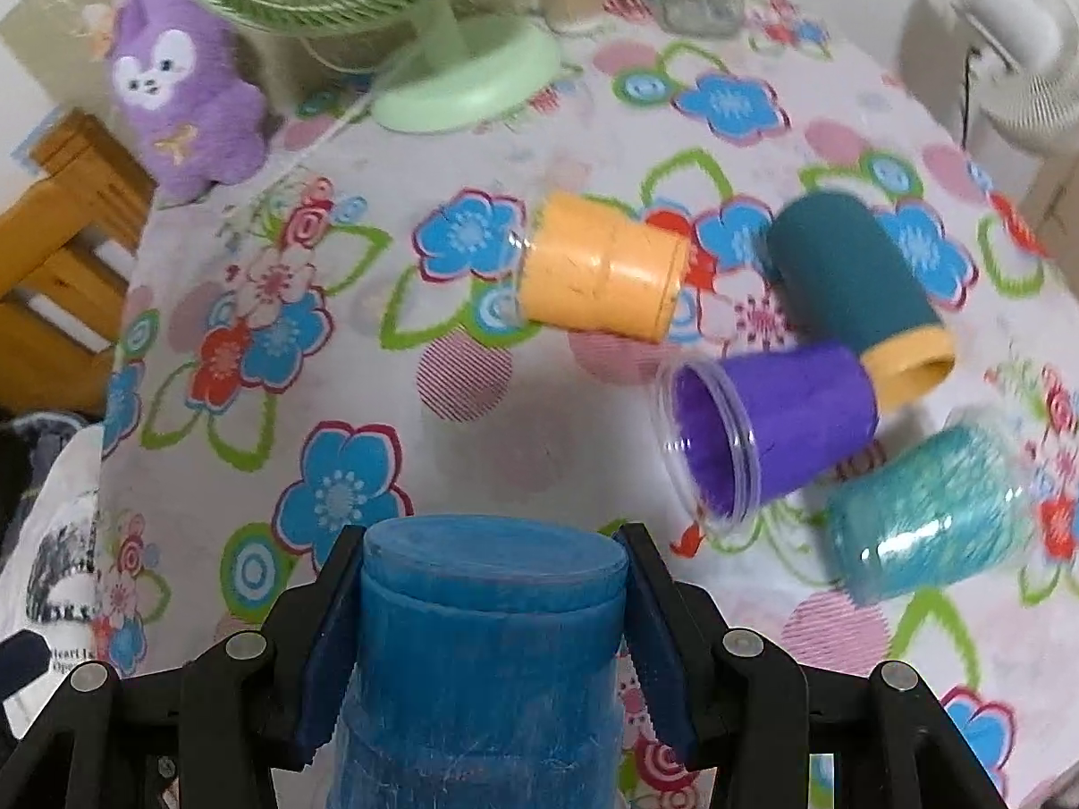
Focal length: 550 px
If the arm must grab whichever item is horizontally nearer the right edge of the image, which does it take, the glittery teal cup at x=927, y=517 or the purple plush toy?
the glittery teal cup
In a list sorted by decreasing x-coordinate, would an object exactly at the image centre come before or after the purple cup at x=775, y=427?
after
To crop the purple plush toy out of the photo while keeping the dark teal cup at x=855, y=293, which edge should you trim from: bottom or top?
top
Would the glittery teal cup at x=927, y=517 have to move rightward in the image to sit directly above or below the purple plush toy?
no
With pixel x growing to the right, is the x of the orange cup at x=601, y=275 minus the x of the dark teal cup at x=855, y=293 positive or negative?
negative
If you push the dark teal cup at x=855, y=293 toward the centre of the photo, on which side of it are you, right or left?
right
